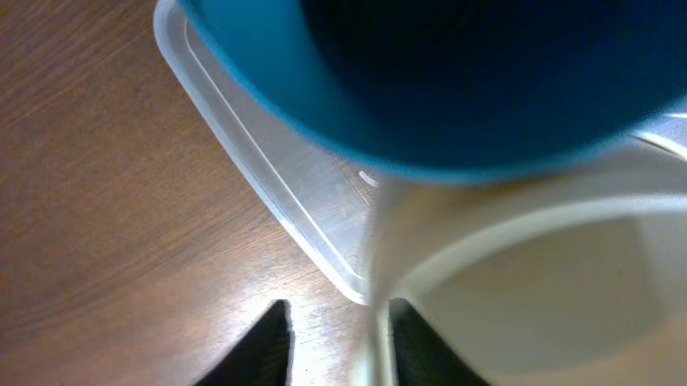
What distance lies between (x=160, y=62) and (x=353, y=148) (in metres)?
0.247

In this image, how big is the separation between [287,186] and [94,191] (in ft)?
0.583

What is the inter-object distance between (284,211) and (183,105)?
115mm

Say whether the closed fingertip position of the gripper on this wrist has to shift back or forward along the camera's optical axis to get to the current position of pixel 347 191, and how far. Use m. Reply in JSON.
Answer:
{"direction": "forward", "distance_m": 0.185}

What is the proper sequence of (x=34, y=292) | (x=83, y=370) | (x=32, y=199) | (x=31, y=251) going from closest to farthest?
(x=32, y=199) → (x=31, y=251) → (x=34, y=292) → (x=83, y=370)

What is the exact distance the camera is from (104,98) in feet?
0.892

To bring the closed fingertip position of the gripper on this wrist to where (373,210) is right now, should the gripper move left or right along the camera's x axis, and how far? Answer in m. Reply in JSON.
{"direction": "right", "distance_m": 0.024}

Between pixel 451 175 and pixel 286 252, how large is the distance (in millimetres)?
262

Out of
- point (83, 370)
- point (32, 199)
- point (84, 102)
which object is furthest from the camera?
point (83, 370)

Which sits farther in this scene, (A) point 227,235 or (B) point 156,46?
(A) point 227,235

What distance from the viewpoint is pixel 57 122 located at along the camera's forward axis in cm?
28.5

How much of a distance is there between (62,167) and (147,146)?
0.291 ft

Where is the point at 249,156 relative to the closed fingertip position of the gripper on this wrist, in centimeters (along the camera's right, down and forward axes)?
(-7.5, -6.4, 18.2)

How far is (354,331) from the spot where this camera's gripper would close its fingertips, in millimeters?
265

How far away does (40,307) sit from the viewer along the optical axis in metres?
0.379

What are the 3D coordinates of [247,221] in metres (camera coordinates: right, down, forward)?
(-0.084, 0.024, 0.303)

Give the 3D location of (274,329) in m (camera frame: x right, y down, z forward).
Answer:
(-0.015, 0.029, 0.074)

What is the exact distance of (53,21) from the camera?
253mm

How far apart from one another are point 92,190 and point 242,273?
0.498ft

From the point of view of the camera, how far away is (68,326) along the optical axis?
0.386 metres

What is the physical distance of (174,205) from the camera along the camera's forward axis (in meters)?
0.305

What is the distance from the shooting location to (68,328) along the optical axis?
15.25 inches

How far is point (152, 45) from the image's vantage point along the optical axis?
25.1 cm

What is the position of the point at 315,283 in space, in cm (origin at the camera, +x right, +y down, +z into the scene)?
(-2.7, 8.3, 32.2)

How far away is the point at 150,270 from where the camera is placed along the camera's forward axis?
1.111ft

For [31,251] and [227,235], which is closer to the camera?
[227,235]

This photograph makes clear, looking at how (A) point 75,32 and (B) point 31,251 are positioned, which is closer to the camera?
(A) point 75,32
